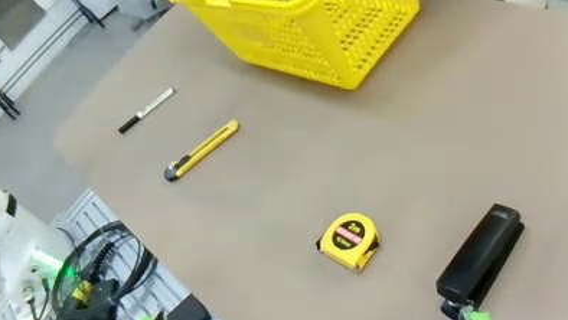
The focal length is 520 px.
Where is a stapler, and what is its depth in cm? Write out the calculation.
Position in the image: (480, 255)
Endpoints: (444, 313), (513, 210)
Size in the image = sqrt((513 - 444)^2 + (313 - 210)^2) = 124 px
Physical size ≈ 12.0 cm
Distance from the camera = focal length * physical size / size in the image = 520 * 12.0 / 124 = 50.3 cm
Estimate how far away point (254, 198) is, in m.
0.71
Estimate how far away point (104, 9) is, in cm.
428.2
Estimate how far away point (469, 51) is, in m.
0.69
